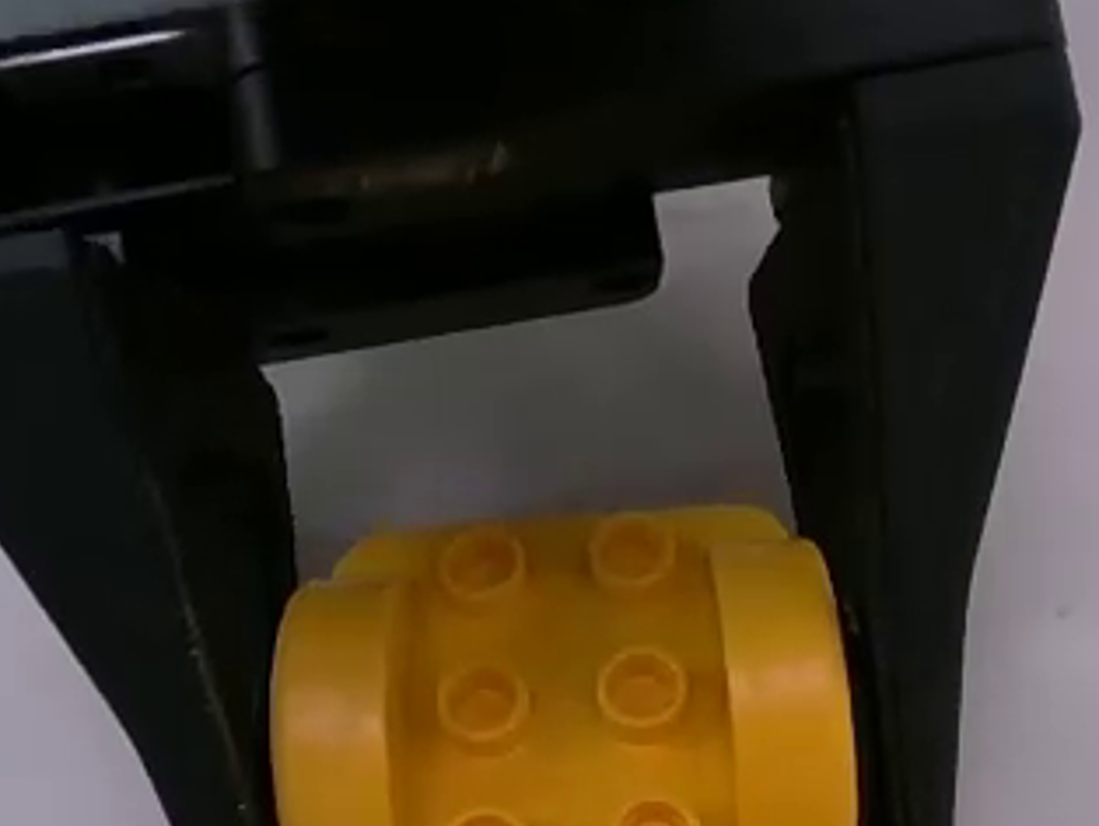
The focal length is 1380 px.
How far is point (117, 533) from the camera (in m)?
0.113
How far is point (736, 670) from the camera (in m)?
0.122
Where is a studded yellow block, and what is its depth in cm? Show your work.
Pixel: (554, 694)
Edges: (275, 716), (844, 685)
Span in the image = √((844 − 275)² + (716 − 685)²) = 570 px
Actual span ≈ 5.1 cm
Distance = focal length × actual span / span in the image = 1380 × 5.1 / 570 = 12.3 cm
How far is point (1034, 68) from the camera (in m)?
0.106
